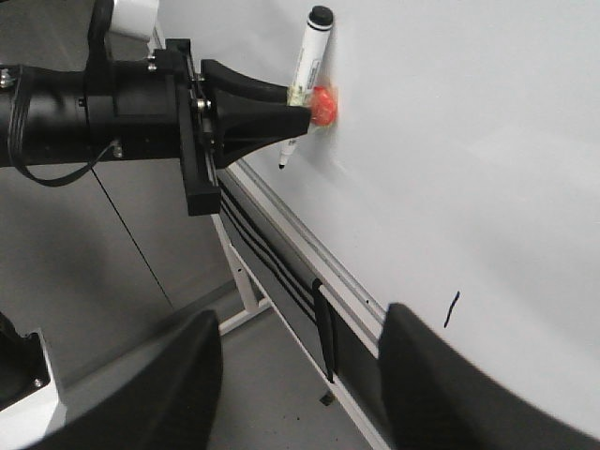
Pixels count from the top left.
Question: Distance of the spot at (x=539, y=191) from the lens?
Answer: roughly 8.3 inches

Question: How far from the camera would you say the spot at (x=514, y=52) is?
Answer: roughly 7.5 inches

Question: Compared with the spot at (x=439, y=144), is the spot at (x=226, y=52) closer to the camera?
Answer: no

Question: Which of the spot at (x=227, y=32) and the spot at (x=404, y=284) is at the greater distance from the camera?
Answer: the spot at (x=227, y=32)

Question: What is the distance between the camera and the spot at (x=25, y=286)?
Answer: roughly 40.0 inches

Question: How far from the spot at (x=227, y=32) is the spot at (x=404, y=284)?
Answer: roughly 11.8 inches

